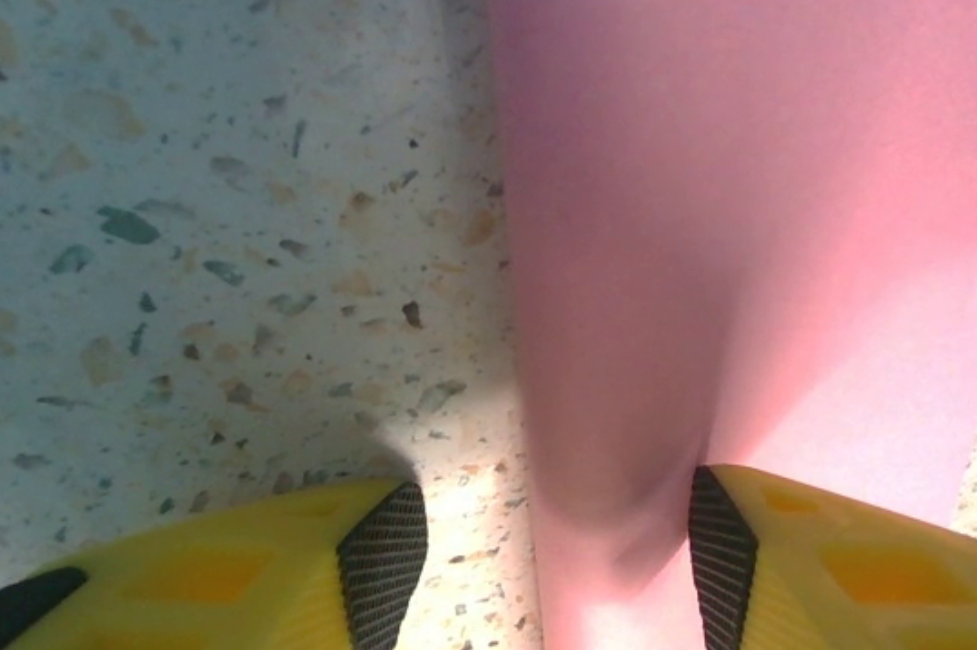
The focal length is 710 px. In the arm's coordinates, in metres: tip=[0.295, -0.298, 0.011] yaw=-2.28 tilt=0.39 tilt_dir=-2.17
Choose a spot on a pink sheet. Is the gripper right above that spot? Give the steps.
Pink sheet: at (792, 28)
Going straight down, the gripper lands at: (545, 496)
Offset right in the picture: about 0.029 m
Offset up in the picture: about 0.058 m
Picture right, in the arm's axes = (cos(yaw), sin(yaw)) = (cos(-2.28), sin(-2.28)) = (-0.651, -0.759)
Picture up, in the arm's axes = (-sin(yaw), cos(yaw)) = (0.759, -0.651)
Move = offset right * picture right + offset up * picture up = 0.029 * (-0.651, -0.759) + 0.058 * (0.759, -0.651) = (0.025, -0.060) m
Target = tip + move = (0.295, -0.298) + (0.025, -0.060) = (0.320, -0.358) m
Length of the move = sqrt(0.025^2 + (-0.060)^2) = 0.065 m
Lined up (within 0.02 m)? 0.065 >= 0.02, so no
